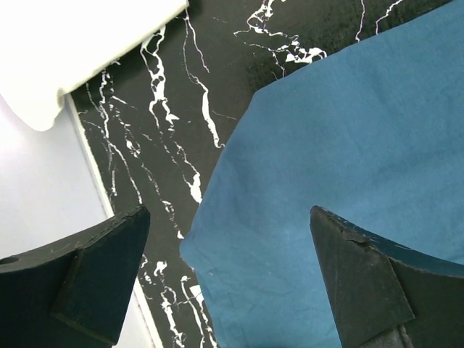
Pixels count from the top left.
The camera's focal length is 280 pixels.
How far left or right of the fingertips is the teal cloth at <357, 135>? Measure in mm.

92 mm to the right

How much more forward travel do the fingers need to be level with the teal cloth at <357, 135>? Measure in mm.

74 mm

